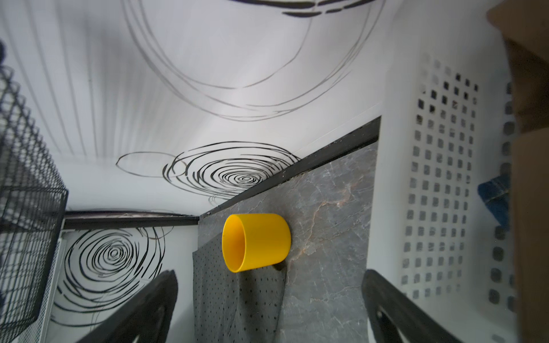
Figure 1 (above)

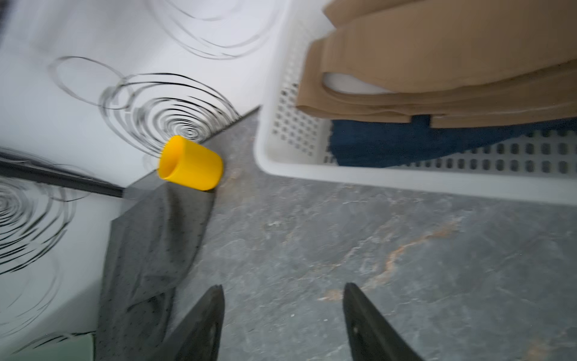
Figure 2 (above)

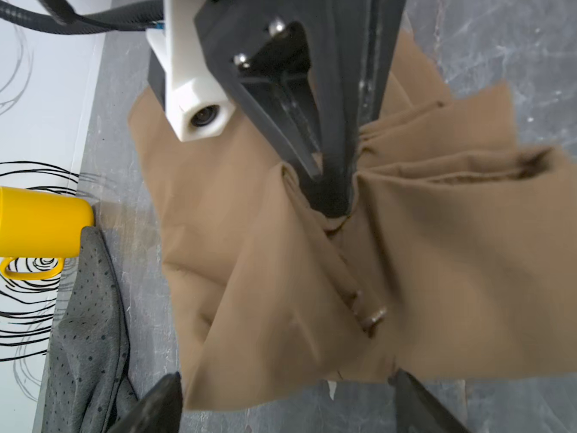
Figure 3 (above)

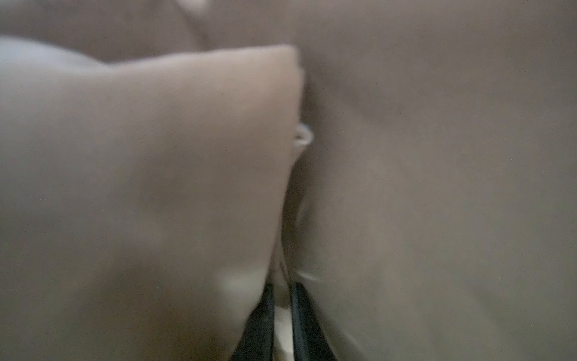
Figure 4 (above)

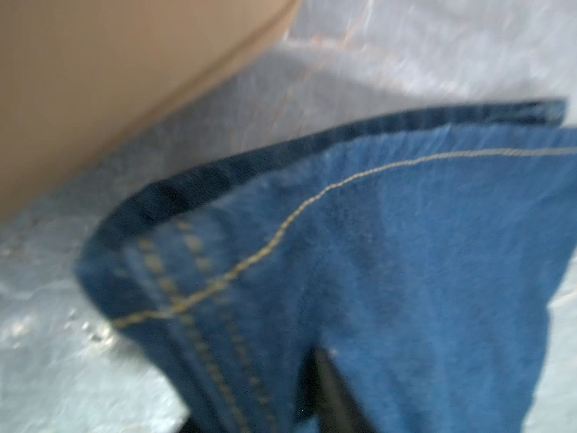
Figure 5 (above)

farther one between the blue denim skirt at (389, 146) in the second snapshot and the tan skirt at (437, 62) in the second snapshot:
The blue denim skirt
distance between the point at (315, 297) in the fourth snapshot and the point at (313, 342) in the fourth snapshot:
2.1 centimeters
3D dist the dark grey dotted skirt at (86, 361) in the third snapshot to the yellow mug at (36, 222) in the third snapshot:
16.6 centimeters
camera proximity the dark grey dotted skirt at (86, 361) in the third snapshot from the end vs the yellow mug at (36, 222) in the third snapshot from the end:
The dark grey dotted skirt
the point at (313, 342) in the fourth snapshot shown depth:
6.1 centimeters
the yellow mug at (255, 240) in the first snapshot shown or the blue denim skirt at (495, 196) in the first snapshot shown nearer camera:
The blue denim skirt
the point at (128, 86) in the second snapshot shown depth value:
40.1 centimeters
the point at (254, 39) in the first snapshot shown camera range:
15.9 centimeters
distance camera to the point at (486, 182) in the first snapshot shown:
16.3 centimeters
